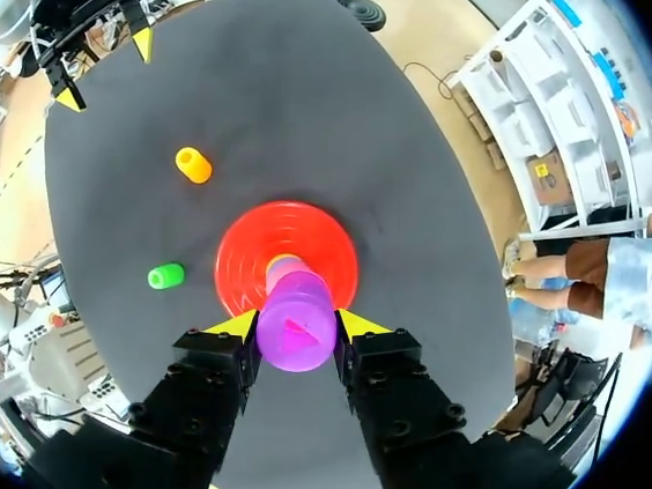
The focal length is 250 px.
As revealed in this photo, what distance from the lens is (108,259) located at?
250 mm

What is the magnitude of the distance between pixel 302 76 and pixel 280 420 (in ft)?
1.66

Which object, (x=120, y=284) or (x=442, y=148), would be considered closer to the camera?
(x=120, y=284)

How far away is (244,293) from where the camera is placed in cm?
26.2

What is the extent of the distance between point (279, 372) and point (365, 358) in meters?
0.26

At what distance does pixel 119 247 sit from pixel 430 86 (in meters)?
1.61

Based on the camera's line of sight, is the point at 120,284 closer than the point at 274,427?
Yes

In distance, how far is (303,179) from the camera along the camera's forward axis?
0.30m

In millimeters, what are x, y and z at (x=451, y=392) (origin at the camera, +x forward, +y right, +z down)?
(330, 224, 263)

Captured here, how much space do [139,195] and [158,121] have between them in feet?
0.38

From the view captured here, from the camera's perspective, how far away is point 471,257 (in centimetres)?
33.4

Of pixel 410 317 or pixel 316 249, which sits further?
pixel 410 317

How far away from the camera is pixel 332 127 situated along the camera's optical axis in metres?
0.30

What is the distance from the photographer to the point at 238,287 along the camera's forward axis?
261 mm

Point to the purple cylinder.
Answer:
(295, 325)

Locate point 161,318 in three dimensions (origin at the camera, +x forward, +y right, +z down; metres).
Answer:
(0.264, -0.218, 0.105)

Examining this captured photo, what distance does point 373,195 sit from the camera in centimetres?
31.0

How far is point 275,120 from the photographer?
0.952ft
